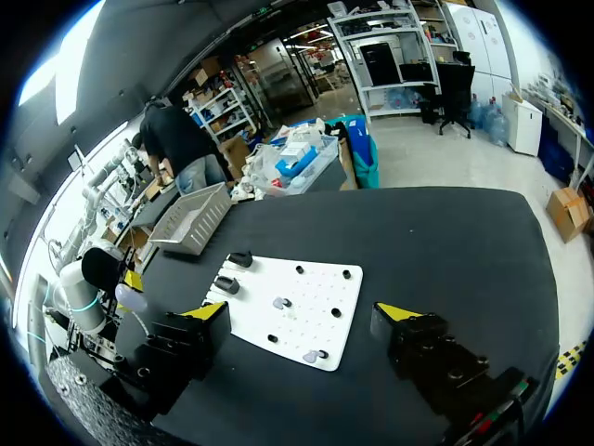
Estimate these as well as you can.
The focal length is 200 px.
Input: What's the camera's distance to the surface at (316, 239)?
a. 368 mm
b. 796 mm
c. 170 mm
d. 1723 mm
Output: a
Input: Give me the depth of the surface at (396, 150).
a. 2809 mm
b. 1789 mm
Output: b
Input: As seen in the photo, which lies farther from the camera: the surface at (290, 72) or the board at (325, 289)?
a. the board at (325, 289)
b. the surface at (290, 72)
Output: b
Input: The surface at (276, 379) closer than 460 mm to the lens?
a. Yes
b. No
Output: a
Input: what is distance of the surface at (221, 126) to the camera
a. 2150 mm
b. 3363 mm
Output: b
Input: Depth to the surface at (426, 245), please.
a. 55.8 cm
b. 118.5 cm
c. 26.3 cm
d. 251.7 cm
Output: c
